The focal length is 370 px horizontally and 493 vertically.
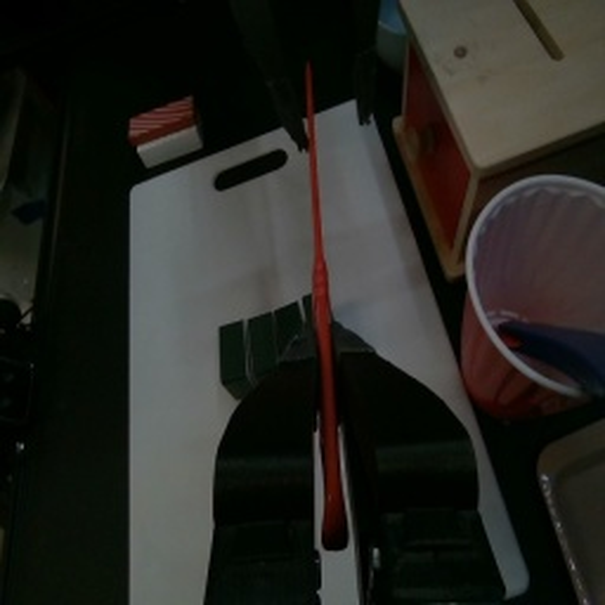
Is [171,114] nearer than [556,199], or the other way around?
[556,199]

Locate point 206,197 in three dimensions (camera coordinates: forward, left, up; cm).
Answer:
(38.2, 10.1, 8.2)

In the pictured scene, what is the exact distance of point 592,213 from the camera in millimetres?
208

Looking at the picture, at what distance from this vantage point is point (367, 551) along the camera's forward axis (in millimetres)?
96

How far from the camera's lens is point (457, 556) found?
6.7 cm

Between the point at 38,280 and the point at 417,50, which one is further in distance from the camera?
the point at 38,280

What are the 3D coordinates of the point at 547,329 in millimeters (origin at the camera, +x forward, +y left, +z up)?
(217, -144, -11)

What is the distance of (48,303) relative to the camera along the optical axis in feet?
1.203

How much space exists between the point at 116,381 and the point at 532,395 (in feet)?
1.034

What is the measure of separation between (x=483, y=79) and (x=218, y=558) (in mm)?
260

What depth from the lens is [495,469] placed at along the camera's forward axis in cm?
25.8

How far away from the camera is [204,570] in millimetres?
262

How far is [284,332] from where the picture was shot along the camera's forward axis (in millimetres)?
279

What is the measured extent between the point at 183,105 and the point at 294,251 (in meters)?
0.174

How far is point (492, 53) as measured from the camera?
9.59 inches

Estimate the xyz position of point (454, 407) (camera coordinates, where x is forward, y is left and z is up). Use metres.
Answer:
(0.275, -0.113, -0.058)

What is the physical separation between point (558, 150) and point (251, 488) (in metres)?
0.250

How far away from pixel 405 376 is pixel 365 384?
11 mm

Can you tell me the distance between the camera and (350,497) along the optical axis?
0.364 ft

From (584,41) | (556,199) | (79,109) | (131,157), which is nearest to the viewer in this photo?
(556,199)

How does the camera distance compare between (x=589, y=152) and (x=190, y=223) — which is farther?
(x=190, y=223)

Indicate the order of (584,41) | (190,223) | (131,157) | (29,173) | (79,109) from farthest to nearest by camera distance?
(29,173), (79,109), (131,157), (190,223), (584,41)

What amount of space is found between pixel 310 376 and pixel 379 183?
281mm
